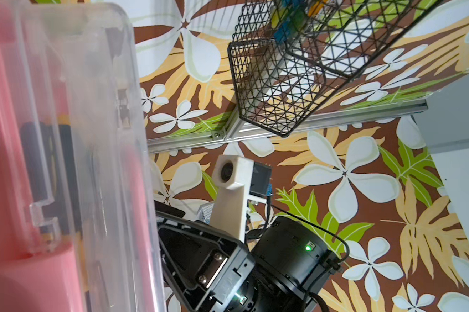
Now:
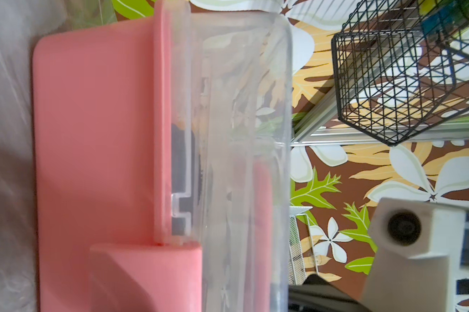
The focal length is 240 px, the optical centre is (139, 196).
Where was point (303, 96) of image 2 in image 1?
[223, 97]
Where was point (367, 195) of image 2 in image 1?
[293, 179]
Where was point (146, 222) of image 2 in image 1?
[5, 244]
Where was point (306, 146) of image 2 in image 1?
[238, 141]
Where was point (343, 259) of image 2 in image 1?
hidden
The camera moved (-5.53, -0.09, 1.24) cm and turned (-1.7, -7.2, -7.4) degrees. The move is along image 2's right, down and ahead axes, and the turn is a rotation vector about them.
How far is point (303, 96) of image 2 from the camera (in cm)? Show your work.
Same point in image 1: (223, 97)
Lens distortion: small, but non-square pixels can throw off triangulation
Depth by eye ~ 50.3 cm
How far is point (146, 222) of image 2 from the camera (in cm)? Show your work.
Same point in image 1: (5, 244)
Lens distortion: small
Corrected for the turn = (5, 244) rotated by (1.7, 7.2, 7.4) degrees = (38, 219)
Shift in x = 38 - 146 = -108 px
Pixels from centre = 38 - 139 = -101 px
Depth = (focal length * move right - pixels from centre * move ahead) / shift = (240 * (-5.53) - (-101) * 1.24) / (-108) = (-1327.2 - (-125.24)) / (-108) = -1201.96 / (-108) = 11.1 cm
